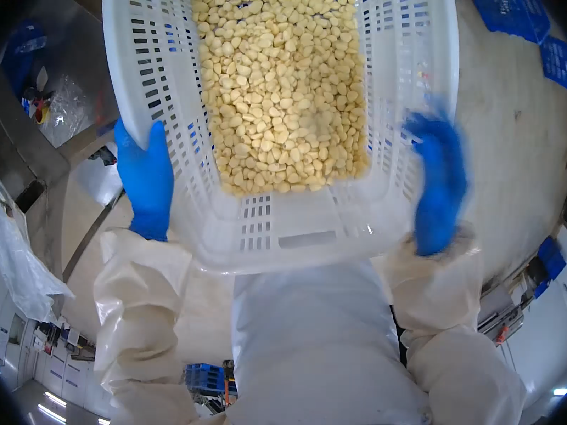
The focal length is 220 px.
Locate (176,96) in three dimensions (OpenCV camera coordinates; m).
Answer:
(-0.173, -0.186, 0.282)

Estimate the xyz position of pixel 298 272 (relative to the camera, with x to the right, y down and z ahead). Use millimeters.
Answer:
(27, 108, 382)

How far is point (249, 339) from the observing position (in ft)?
1.25

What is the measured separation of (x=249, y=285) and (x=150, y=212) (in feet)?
0.96

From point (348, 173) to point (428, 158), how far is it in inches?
13.56

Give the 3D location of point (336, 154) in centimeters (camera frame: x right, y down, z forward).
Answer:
(11.6, -12.9, 46.1)

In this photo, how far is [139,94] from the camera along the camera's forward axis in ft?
0.62

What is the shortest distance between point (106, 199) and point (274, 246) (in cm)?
102.3

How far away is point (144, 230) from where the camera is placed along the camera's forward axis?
20.6 cm

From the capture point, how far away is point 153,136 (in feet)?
0.70

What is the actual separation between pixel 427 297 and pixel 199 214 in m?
0.37

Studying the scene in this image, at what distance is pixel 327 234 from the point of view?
0.39 m

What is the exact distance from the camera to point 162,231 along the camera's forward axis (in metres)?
0.22

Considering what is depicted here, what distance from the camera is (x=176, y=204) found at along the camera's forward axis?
0.29 m

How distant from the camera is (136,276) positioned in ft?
0.60

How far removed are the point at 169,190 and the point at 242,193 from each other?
0.29 metres

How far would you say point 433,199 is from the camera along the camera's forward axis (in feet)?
0.53
